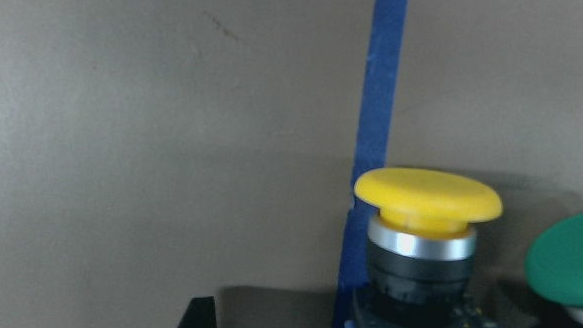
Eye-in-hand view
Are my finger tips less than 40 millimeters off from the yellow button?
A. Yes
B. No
B. No
